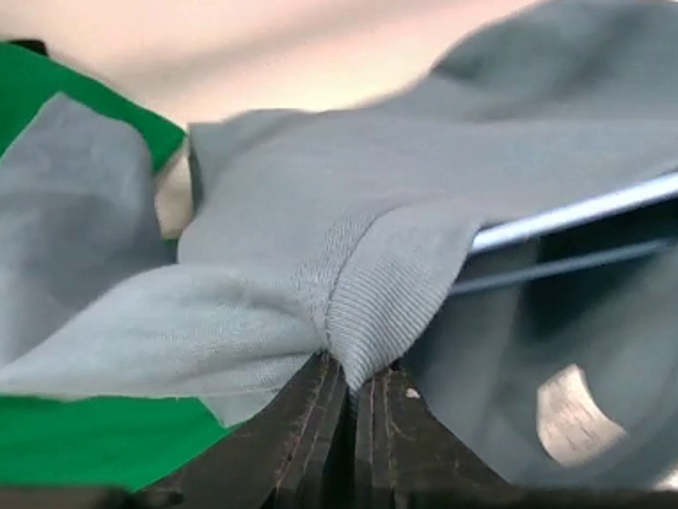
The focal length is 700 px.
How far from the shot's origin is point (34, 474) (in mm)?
467

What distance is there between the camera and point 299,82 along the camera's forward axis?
523mm

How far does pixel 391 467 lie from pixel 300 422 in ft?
0.076

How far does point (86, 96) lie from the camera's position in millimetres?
500

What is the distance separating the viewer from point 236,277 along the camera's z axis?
175 millimetres

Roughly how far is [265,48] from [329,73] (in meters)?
0.051

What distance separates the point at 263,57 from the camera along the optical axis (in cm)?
52.6

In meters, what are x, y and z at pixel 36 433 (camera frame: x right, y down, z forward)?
(-0.201, 0.119, 0.466)

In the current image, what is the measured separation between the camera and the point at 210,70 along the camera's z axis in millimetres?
525

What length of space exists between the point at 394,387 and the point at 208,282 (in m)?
0.078

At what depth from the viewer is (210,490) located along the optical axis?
75mm

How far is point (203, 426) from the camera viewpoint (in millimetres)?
479

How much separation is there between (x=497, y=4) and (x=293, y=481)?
1.684ft

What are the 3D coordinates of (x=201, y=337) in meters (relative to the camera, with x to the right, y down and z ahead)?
(-0.035, 0.022, 0.181)

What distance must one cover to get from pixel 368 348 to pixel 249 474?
56 millimetres

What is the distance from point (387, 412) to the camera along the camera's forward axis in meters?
0.101

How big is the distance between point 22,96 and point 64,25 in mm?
79

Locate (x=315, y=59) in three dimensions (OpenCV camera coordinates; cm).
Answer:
(-1.7, -14.5, 52.5)
